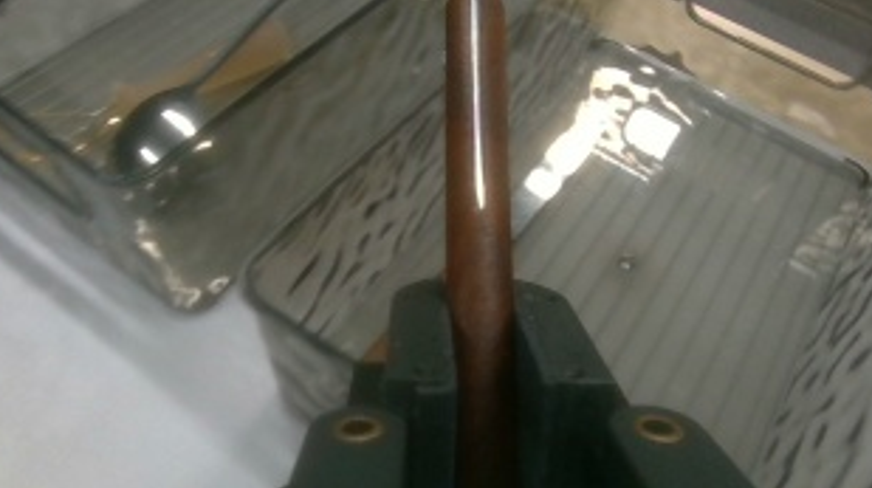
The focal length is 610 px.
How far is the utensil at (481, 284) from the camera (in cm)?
9.6
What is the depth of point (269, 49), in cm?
27.3
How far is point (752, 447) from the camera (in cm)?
21.7
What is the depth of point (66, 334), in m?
0.213
